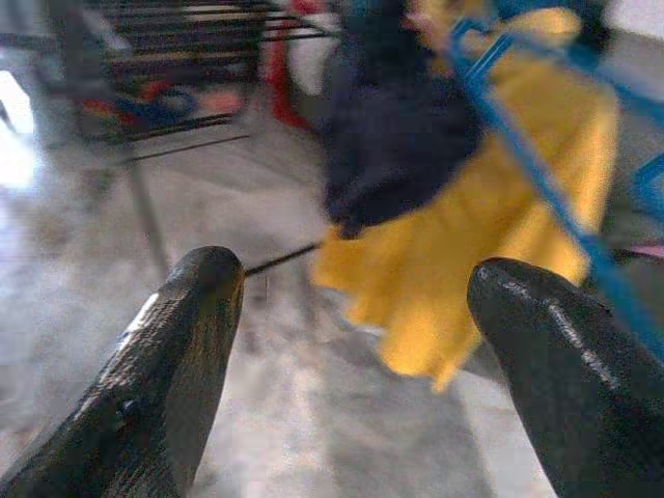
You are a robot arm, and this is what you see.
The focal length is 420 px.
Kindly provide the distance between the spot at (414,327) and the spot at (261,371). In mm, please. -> 349
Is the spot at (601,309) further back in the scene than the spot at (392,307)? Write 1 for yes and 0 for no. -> 0
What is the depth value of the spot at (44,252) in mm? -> 1054
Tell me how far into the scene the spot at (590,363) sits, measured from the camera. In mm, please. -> 63
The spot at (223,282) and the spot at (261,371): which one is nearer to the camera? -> spot at (223,282)
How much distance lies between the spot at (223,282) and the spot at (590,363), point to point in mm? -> 66
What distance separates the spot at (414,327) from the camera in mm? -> 771
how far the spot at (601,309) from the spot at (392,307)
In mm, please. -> 751
